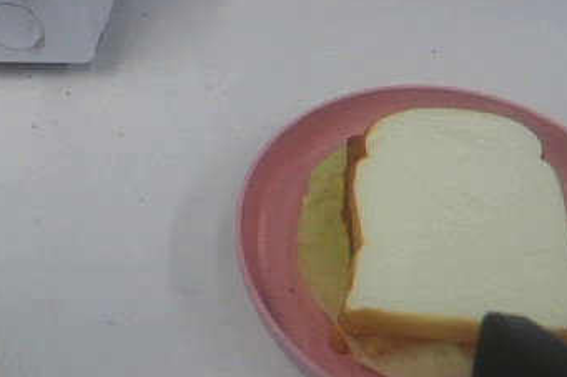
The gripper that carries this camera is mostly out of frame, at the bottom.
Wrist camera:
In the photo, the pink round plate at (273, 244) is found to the right of the gripper.
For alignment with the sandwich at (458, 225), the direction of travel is right.
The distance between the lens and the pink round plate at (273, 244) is 44.1 centimeters.
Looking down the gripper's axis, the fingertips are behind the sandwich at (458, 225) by 25.5 centimeters.
